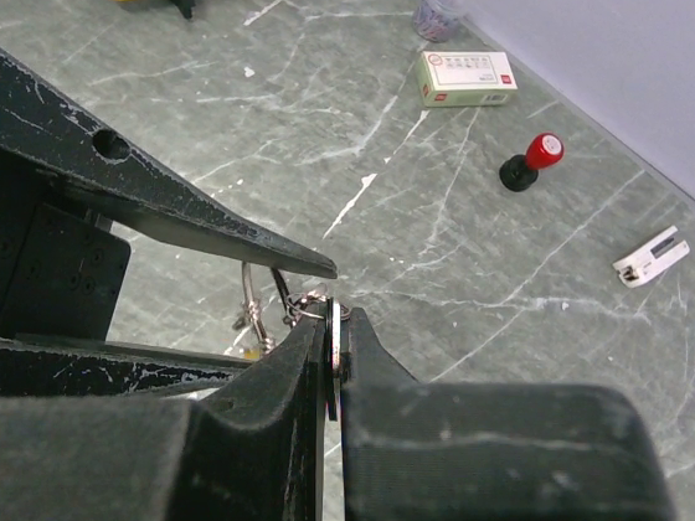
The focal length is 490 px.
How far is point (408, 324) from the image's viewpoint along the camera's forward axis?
48.9 centimetres

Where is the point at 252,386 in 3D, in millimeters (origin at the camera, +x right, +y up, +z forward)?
(-16, -22, 85)

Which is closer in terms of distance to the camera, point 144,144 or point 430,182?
point 144,144

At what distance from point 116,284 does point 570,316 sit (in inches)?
19.46

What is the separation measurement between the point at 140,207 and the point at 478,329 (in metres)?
0.43

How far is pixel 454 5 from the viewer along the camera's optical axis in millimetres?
581

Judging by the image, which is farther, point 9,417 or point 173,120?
point 173,120

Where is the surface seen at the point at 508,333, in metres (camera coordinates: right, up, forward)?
(0.171, -0.077, 0.514)

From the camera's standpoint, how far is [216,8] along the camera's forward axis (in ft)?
1.81

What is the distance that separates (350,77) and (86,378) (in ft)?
1.67

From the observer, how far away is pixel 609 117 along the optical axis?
64.8 cm

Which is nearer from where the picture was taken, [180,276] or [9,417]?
[9,417]

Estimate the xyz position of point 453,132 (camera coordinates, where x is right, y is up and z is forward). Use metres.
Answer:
(0.127, 0.154, 0.580)

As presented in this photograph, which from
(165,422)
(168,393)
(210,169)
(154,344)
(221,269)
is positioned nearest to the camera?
(165,422)

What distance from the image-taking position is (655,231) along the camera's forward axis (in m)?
0.61

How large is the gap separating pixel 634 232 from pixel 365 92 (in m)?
0.38

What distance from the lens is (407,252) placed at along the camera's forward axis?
1.687 ft

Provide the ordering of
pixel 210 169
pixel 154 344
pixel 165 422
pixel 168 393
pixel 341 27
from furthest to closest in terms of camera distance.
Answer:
pixel 341 27, pixel 210 169, pixel 154 344, pixel 168 393, pixel 165 422

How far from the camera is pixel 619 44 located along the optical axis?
575 millimetres

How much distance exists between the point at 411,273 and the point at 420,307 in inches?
1.42

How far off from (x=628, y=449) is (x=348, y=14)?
0.65 m

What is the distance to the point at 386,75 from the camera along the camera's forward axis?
58.2 centimetres

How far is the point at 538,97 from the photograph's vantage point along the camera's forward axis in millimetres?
634
